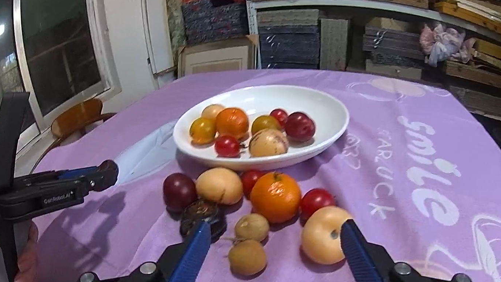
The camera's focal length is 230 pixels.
Should a person facing the camera turn right to look at the plate located at (330, 114)? Format: JSON
Answer:
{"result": "no"}
Which side of the red tomato located at (315, 199) is the inner side, facing the pale yellow fruit located at (219, 185), in the image, right or left? Format: JSON
Answer:
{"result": "left"}
A point further along the ray from the red tomato located at (315, 199) past the pale yellow fruit located at (219, 185) lies on which side of the pale yellow fruit located at (219, 185), left or right? Format: JSON
Answer:
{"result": "left"}
